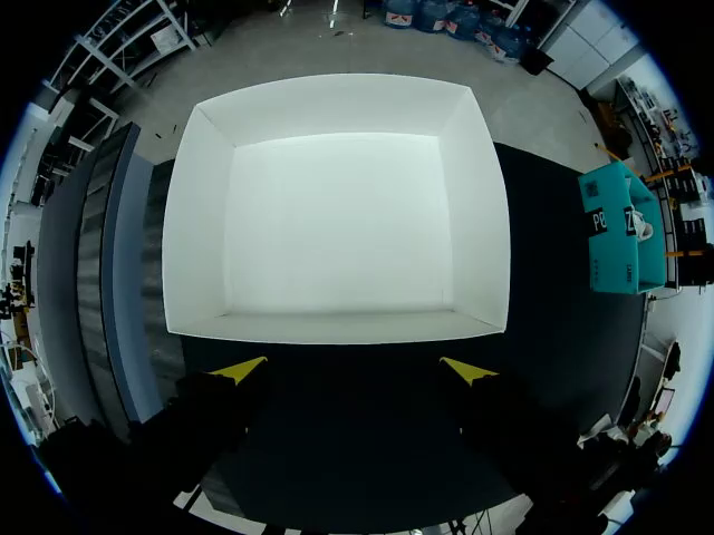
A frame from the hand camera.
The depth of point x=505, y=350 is 14 in.
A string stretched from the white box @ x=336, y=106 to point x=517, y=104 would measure 18 in.
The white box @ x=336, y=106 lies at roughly 11 in from the camera.
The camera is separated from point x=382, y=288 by 14 in.
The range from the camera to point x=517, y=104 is 14 in.
